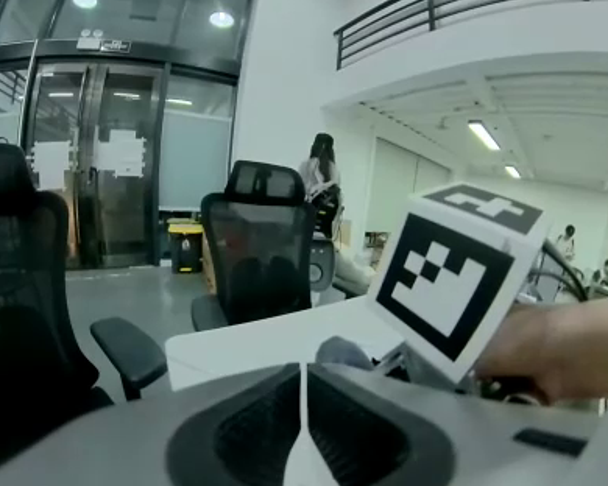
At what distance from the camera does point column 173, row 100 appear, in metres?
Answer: 2.385 metres
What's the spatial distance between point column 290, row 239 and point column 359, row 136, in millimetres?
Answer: 3163 millimetres
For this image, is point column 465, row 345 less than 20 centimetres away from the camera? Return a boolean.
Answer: true
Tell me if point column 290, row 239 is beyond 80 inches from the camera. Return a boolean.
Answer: false
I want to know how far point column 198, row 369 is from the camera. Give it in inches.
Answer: 12.5 inches
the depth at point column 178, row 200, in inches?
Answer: 106.3 inches
